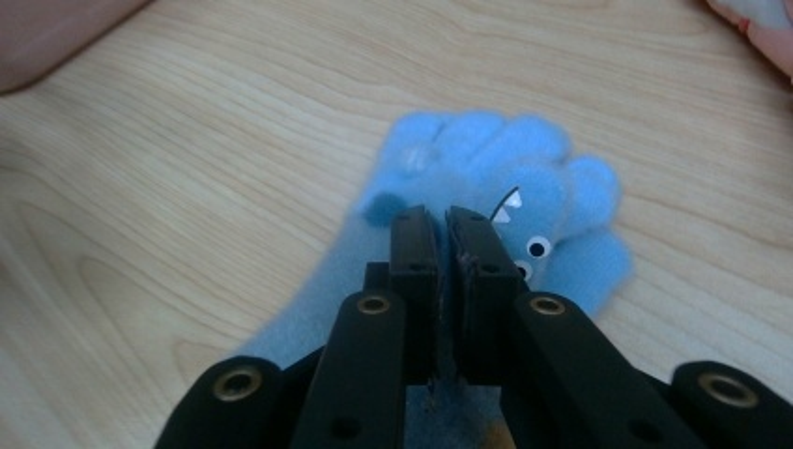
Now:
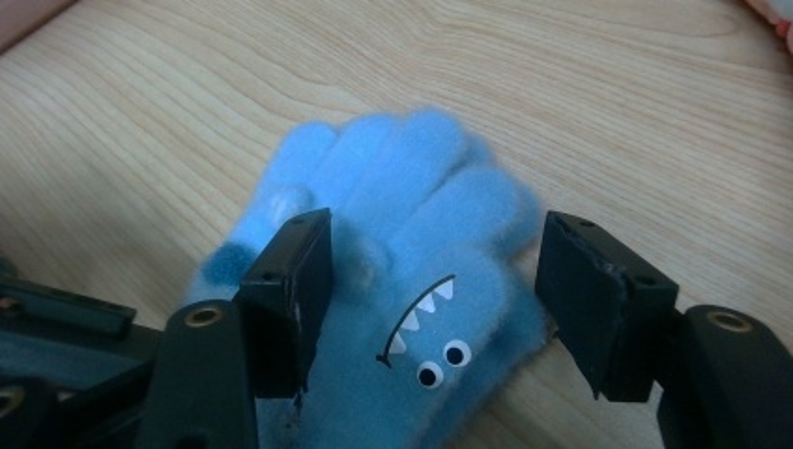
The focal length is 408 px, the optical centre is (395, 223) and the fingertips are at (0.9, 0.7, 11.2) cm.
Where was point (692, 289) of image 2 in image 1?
[712, 214]
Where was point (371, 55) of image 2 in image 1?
[415, 59]
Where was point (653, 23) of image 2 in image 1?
[643, 26]
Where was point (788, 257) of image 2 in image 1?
[775, 187]
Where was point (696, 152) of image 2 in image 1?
[695, 118]
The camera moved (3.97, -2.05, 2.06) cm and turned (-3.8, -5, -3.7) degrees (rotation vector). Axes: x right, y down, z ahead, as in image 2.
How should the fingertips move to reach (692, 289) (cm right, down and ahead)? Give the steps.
Match in image 1: (712, 214)
Lens distortion: small
Corrected for the turn = (712, 214) rotated by (3.8, 5, 3.7) degrees = (775, 208)
Parallax in x = 775 − 692 = 83 px
Pixels from centre = 775 − 395 = 380 px
Depth = (focal length × move right − pixels from centre × move ahead) / parallax = (408 × 3.97 − 380 × 2.06) / 83 = (1619.76 − 782.8) / 83 = 836.96 / 83 = 10.1 cm
Right of the camera = (x − centre x) × depth / focal length = (692 − 395) × 10.1 / 408 = 7.4 cm
Down from the camera = (y − centre y) × depth / focal length = (289 − 223) × 10.1 / 408 = 1.6 cm
Offset = (right, down, depth) − fingertips = (7.4, 1.6, 10.1) − (0.9, 0.7, 11.2) = (6.5, 0.9, -1.1) cm
If I closed now, would that point be between the fingertips? no
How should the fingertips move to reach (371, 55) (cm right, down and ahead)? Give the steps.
Match in image 1: (415, 59)
Lens distortion: small
Corrected for the turn = (415, 59) rotated by (3.8, 5, 3.7) degrees = (464, 28)
Parallax in x = 464 − 371 = 93 px
Pixels from centre = 464 − 395 = 69 px
Depth = (focal length × move right − pixels from centre × move ahead) / parallax = (408 × 3.97 − 69 × 2.06) / 93 = (1619.76 − 142.14) / 93 = 1477.62 / 93 = 15.9 cm
Right of the camera = (x − centre x) × depth / focal length = (371 − 395) × 15.9 / 408 = -0.9 cm
Down from the camera = (y − centre y) × depth / focal length = (55 − 223) × 15.9 / 408 = -6.5 cm
Offset = (right, down, depth) − fingertips = (-0.9, -6.5, 15.9) − (0.9, 0.7, 11.2) = (-1.8, -7.2, 4.7) cm
If I closed now, would that point be between the fingertips? no
